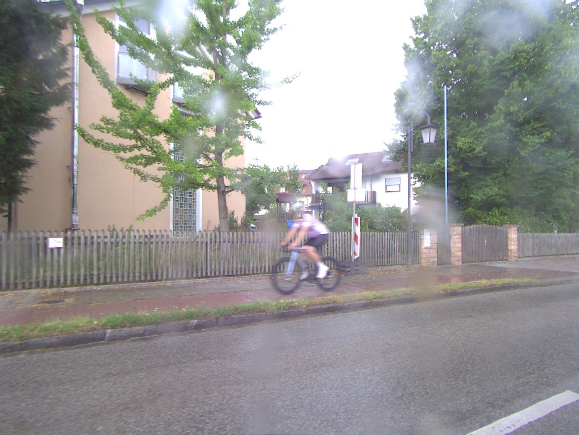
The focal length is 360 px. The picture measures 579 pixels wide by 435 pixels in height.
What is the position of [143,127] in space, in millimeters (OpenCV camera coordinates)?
(-3553, -2094, 8452)

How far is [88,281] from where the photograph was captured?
21.8 ft

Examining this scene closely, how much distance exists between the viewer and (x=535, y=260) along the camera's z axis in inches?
589

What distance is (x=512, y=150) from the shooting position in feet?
54.7

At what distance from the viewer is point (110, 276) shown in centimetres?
676

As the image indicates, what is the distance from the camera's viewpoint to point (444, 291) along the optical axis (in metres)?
7.67

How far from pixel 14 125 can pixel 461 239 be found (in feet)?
45.1

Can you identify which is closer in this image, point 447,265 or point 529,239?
point 447,265

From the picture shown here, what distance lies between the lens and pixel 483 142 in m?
15.1

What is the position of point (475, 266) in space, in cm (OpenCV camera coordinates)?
(607, 154, 1201)

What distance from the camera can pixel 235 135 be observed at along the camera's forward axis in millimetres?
8440

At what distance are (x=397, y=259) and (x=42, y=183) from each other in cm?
1160

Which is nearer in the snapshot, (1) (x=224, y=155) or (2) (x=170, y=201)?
(1) (x=224, y=155)

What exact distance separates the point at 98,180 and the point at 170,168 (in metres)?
6.23

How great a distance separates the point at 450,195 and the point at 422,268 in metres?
7.19

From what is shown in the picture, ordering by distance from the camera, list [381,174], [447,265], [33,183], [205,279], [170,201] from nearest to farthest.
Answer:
[205,279], [33,183], [447,265], [170,201], [381,174]

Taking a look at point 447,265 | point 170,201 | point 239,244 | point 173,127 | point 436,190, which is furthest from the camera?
point 436,190

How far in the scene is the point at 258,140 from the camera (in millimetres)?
9435

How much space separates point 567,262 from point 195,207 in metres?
15.4

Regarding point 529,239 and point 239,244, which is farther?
point 529,239

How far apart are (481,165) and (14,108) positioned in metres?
17.6

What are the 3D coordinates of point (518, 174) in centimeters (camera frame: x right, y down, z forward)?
(962, -175, 1560)

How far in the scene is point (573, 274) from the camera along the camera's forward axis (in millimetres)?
11361
